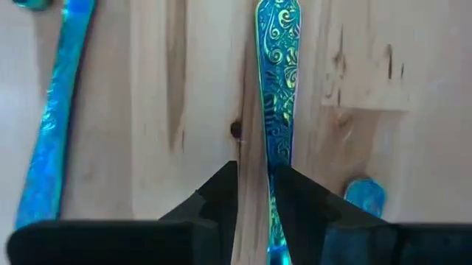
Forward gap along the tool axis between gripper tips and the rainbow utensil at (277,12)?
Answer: 0.013 m
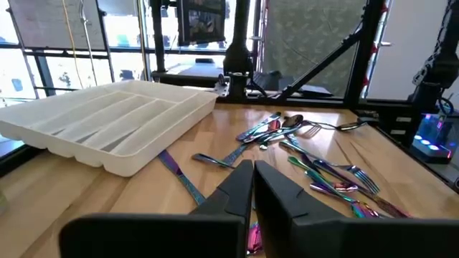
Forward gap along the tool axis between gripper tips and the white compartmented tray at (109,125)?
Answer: 0.326 m
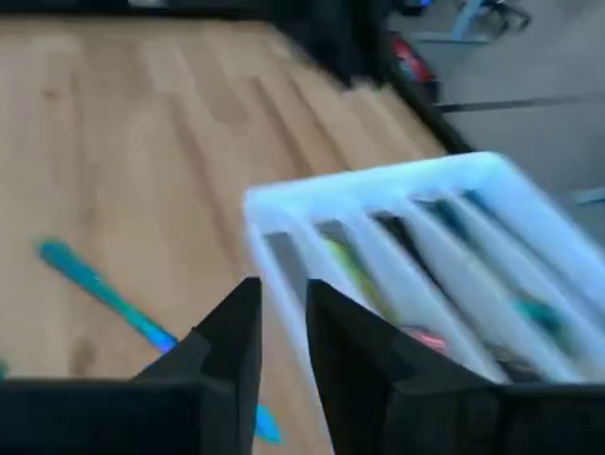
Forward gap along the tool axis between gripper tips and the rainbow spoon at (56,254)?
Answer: 0.193 m
